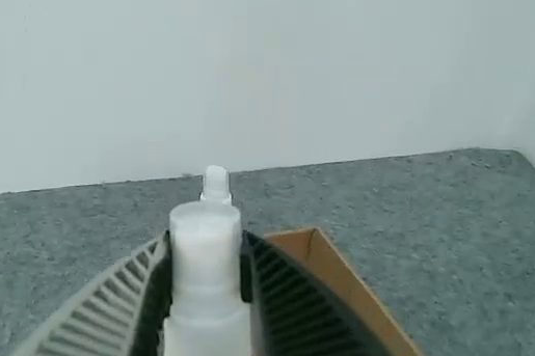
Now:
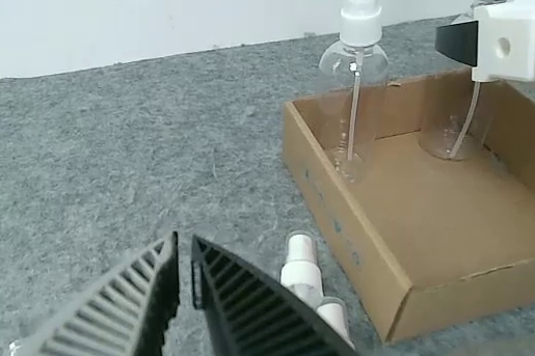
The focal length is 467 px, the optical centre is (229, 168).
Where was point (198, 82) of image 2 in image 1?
[83, 216]
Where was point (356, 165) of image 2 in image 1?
hidden
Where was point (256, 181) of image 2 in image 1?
hidden
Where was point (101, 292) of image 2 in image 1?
on the gripper
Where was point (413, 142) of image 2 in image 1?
hidden
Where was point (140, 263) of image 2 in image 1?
on the gripper
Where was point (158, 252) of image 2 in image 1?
on the gripper
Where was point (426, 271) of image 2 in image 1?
out of view
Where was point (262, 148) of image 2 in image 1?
hidden
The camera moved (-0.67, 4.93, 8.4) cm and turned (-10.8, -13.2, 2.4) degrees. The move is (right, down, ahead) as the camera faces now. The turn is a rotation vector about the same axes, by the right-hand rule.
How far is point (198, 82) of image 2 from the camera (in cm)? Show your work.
Match in image 1: (83, 216)
Lens distortion: small
With the camera's turn undone = (83, 216) rotated by (10.8, 13.2, -2.4) degrees = (196, 131)
Disparity in y = 131 − 82 = 49 px
Pixels from centre = 131 − 168 = -37 px
Depth = (focal length × move down − pixels from centre × move ahead) ÷ disparity = (467 × 4.93 − (-37) × 8.4) ÷ 49 = (2302.31 − (-310.8)) ÷ 49 = 2613.11 ÷ 49 = 53.3 cm
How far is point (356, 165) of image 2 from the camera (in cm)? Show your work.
Match in image 1: hidden, so can't triangulate
Depth by eye ≈ 39.6 cm
